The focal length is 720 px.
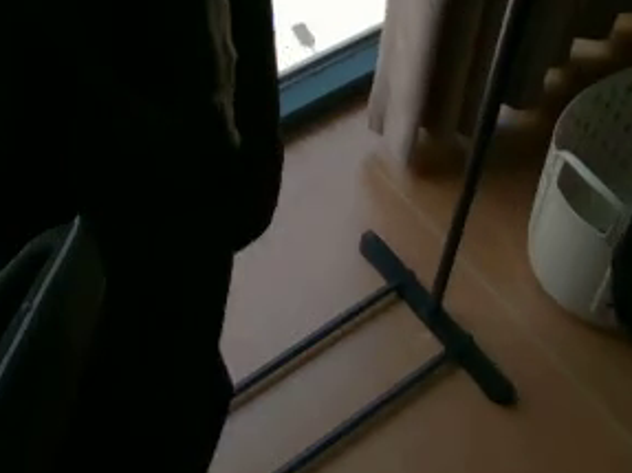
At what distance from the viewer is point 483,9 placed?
46.62 inches

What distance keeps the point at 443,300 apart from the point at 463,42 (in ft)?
1.515

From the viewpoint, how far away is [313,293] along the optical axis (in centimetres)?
135.4

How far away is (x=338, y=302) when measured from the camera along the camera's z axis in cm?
134.1

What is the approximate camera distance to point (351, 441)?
119.6 centimetres

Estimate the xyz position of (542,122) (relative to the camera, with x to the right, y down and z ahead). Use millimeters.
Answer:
(498, -250, 1577)

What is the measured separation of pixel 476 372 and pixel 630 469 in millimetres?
294

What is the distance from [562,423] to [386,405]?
30.2 centimetres

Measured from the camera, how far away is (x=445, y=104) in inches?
55.09

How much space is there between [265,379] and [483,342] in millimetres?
399

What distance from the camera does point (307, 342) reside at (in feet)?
4.217

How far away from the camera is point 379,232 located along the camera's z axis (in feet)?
4.686

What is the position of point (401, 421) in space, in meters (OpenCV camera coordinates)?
(0.148, 0.317, 1.213)

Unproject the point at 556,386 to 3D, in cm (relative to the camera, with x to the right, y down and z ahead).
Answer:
(42.3, 26.4, 124.5)

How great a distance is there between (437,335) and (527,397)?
0.189 metres

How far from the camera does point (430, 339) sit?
51.01 inches

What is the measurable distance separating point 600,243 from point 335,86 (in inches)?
28.14

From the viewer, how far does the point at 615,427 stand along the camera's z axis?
1201 millimetres
